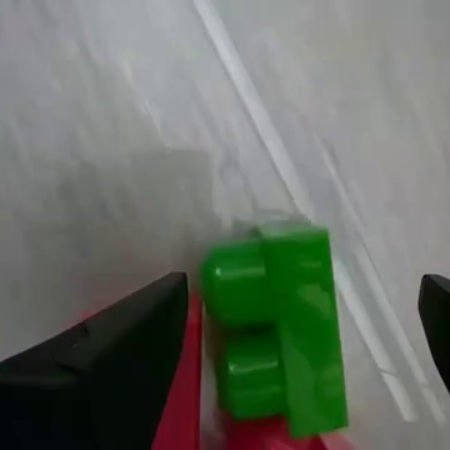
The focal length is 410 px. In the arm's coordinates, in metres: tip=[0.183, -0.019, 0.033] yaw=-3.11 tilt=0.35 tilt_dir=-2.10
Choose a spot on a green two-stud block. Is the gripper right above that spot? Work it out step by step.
Green two-stud block: at (266, 273)
Where the gripper would land: (300, 287)
Error right in the picture ≈ -0.010 m
Error up in the picture ≈ 0.004 m
Picture right, in the arm's axes = (cos(yaw), sin(yaw)) = (cos(-3.11), sin(-3.11)) = (-1.000, -0.032)
Picture up, in the arm's axes = (-sin(yaw), cos(yaw)) = (0.032, -1.000)
Move = error right * picture right + error up * picture up = -0.010 * (-1.000, -0.032) + 0.004 * (0.032, -1.000) = (0.010, -0.004) m
Target = tip + move = (0.183, -0.019) + (0.010, -0.004) = (0.193, -0.023) m
Length of the move = sqrt(0.010^2 + (-0.004)^2) = 0.011 m
Lined up (within 0.02 m)? 0.011 < 0.02, so yes
